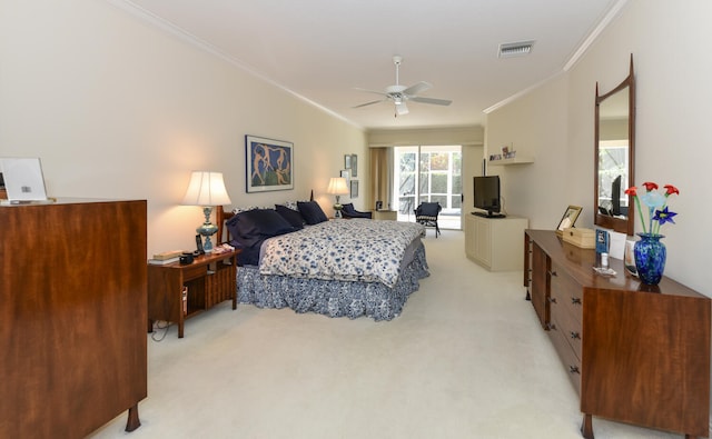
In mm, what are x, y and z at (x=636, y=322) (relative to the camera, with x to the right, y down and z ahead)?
(1373, 506, 1778)

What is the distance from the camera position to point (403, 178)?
10.2 m

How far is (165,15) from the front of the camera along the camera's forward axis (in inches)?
121

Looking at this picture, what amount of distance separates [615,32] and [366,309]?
3.22m

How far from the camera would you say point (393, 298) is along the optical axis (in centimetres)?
356

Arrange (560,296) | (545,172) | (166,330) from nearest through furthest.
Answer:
1. (560,296)
2. (166,330)
3. (545,172)

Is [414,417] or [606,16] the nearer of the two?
[414,417]

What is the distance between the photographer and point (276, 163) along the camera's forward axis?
17.0 ft

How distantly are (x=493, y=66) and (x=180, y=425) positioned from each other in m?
4.66

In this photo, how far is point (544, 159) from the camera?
16.7ft

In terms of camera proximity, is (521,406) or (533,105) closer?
(521,406)

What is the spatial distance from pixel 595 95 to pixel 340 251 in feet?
9.32

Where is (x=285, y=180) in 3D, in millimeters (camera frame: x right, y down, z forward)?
(-1054, -581, 5430)

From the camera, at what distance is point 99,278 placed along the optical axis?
1.68m

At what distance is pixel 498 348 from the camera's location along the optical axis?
2896 millimetres

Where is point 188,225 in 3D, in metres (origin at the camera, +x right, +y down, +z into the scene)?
(-1.71, 0.06, 3.71)

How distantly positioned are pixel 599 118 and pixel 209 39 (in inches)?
149

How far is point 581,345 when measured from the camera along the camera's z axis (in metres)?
1.94

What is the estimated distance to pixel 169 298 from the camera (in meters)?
3.08

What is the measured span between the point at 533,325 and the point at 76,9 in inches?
174

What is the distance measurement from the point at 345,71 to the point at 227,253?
8.74 feet

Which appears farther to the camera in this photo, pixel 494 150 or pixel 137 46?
pixel 494 150

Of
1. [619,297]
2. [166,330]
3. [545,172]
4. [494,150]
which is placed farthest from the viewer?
[494,150]
